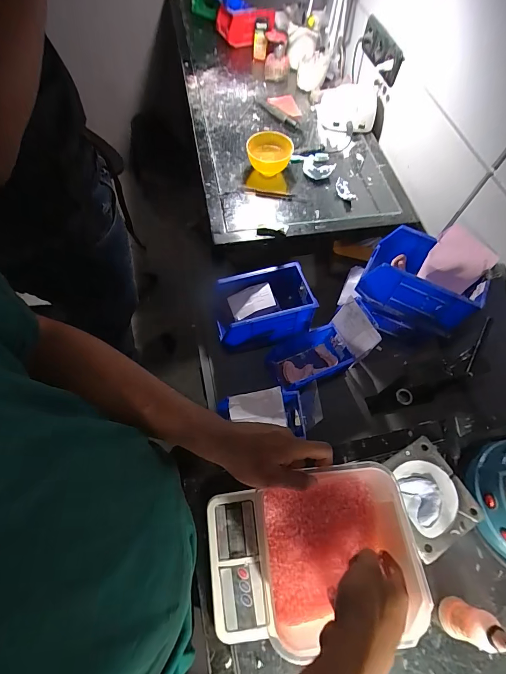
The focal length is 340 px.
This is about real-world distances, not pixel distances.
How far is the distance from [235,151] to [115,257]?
0.41 m

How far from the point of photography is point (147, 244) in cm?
162.4

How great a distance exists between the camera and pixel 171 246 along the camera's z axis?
1617mm

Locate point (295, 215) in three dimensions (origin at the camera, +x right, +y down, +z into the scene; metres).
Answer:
(0.098, -0.283, 0.786)

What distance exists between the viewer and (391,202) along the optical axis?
0.81 m

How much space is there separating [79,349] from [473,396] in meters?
0.83

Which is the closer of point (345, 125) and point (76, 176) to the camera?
point (76, 176)

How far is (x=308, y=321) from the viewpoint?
0.78 meters

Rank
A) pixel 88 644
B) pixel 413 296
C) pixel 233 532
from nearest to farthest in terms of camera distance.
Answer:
pixel 88 644, pixel 233 532, pixel 413 296

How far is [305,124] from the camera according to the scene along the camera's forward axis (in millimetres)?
937

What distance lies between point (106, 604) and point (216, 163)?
879 mm

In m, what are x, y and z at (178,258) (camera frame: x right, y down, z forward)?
(-0.362, -0.380, 1.633)

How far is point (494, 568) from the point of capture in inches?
18.97

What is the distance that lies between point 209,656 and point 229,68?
1.28 meters

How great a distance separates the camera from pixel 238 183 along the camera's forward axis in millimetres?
823

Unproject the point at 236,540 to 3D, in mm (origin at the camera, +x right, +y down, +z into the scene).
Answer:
(-23, 279, 463)

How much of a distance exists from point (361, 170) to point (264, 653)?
3.214ft

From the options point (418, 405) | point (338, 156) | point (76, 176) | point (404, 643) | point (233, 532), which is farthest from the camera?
point (338, 156)

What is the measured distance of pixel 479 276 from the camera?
26.11 inches

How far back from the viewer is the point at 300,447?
15.18 inches

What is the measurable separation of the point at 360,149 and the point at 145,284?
118.5 cm

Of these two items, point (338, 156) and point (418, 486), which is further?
point (338, 156)

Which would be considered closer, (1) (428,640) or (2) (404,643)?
(2) (404,643)
